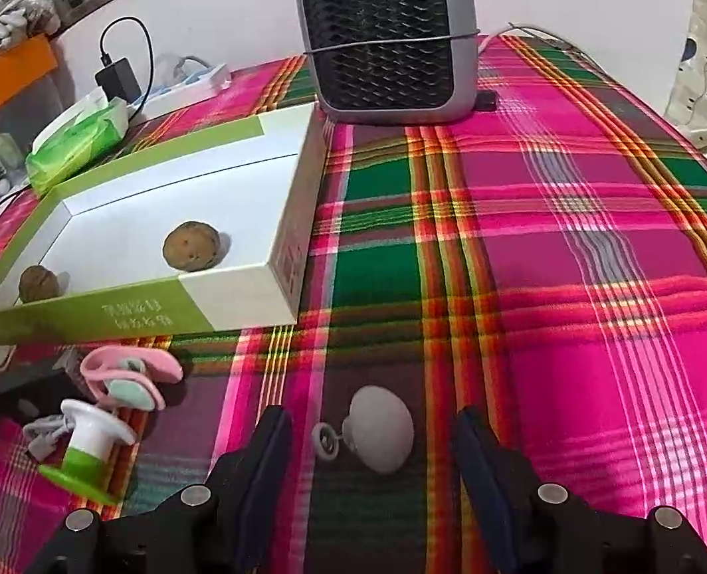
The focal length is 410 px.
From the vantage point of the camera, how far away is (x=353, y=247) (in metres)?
0.19

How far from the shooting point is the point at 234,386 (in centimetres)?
15.1

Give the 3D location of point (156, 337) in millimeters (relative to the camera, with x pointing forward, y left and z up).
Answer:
(177, 94, -23)

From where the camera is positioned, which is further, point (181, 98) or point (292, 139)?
point (181, 98)

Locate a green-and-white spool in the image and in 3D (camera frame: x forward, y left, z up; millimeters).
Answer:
(96, 445), at (118, 94, -55)

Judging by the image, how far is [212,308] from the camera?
0.16m

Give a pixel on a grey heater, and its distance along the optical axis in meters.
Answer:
(386, 30), 0.219 meters

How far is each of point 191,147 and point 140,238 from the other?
0.237ft

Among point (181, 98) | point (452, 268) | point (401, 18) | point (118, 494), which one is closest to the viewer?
point (118, 494)

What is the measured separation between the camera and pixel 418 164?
0.753ft

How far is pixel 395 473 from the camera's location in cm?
11.7

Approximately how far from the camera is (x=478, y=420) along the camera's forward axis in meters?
0.10

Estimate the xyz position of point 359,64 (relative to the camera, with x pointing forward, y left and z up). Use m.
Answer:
(0.241, -0.003, 0.147)

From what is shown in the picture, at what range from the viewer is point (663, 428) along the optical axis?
102mm

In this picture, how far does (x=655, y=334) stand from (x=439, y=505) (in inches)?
4.16

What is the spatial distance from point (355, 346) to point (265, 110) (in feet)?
0.94

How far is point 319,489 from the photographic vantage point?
117 mm

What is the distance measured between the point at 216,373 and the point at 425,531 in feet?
0.33

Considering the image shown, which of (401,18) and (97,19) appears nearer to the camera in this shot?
(401,18)

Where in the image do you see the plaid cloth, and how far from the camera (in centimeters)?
(605, 279), 14.9 centimeters
